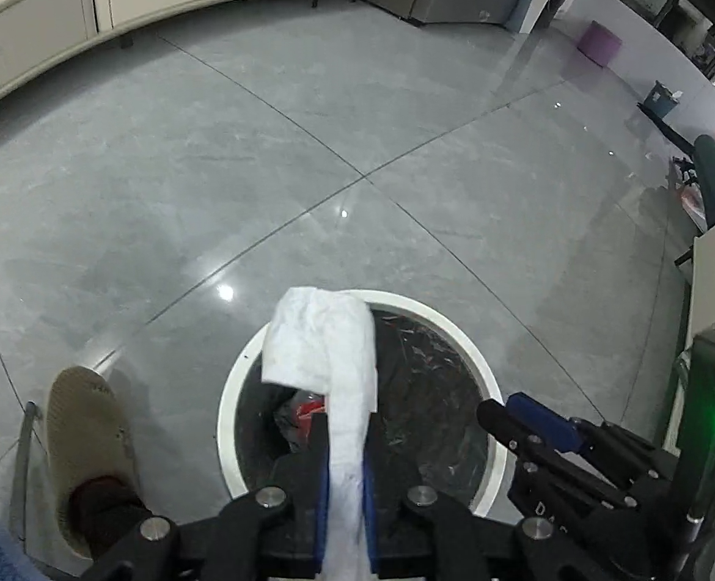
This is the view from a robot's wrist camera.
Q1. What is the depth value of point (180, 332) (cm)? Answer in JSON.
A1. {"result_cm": 53.7}

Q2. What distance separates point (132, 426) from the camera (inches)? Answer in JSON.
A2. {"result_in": 17.7}

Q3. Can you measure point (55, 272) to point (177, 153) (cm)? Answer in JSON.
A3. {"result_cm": 36.1}

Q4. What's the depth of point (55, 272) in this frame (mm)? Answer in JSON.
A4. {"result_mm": 523}

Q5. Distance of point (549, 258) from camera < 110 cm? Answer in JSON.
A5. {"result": true}

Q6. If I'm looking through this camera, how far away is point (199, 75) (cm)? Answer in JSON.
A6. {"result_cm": 87.2}

